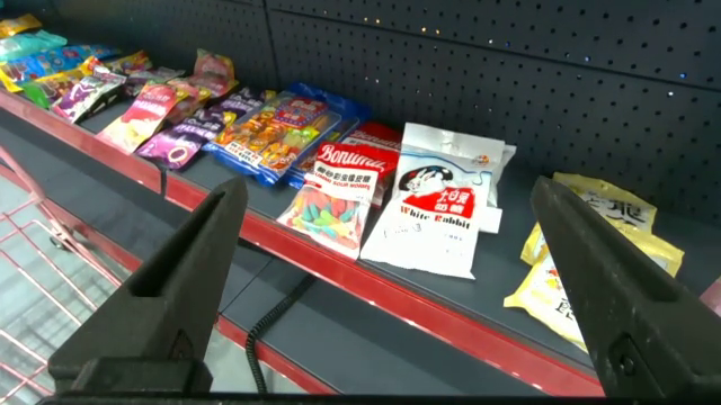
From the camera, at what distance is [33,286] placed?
39.54 inches

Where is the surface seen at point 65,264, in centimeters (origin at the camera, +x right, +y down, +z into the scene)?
(-83.8, 16.8, 104.4)

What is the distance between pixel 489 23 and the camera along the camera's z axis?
0.495 m

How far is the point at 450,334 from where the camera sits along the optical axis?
436 millimetres

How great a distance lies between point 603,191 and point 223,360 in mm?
837

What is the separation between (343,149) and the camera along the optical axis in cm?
55.9

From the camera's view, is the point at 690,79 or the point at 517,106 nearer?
the point at 690,79

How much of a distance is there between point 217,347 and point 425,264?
66.1 cm

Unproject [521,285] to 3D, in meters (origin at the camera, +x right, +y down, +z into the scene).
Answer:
(0.187, 0.095, 0.439)

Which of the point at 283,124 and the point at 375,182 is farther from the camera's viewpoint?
the point at 283,124

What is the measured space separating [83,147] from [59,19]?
63.3 cm

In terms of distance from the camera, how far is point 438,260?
44.8 cm

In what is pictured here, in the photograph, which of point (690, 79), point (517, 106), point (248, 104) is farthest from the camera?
point (248, 104)

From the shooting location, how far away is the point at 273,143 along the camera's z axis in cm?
59.5

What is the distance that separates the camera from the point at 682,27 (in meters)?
0.408

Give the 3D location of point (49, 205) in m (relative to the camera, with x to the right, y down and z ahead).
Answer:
(-0.907, -0.001, 1.069)

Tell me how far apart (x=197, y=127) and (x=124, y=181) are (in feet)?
2.190

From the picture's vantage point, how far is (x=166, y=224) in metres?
1.040

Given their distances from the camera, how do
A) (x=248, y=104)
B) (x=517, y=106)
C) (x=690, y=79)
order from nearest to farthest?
(x=690, y=79) → (x=517, y=106) → (x=248, y=104)

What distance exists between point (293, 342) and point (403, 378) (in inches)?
9.74

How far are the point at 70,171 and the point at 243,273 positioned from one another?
76.5 centimetres

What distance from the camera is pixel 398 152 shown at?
22.08 inches
